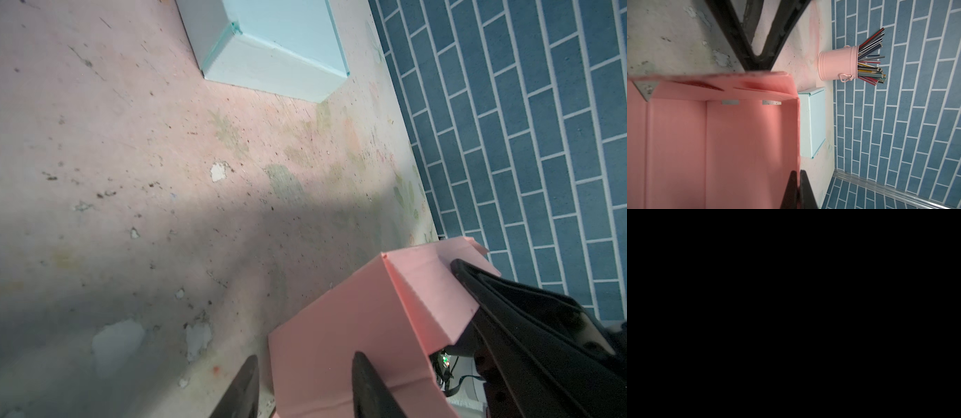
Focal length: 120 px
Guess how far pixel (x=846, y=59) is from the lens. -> 34.2 cm
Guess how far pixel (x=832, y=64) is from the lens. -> 36.6 cm
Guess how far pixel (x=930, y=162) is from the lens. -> 49.7 cm
